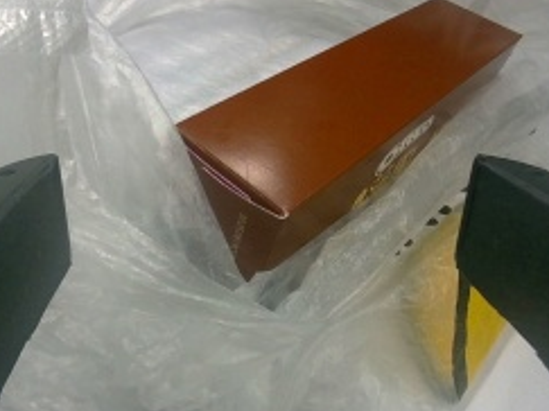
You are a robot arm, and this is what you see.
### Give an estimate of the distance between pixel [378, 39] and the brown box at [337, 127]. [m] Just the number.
0.071

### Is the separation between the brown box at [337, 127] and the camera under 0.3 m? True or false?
True.

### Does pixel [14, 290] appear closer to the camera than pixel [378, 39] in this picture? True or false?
True.

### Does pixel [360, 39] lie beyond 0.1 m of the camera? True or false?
True.

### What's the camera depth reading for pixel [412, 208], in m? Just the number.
0.172

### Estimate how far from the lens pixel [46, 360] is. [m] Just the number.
0.140

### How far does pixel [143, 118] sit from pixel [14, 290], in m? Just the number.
0.082

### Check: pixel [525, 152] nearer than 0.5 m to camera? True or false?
True.

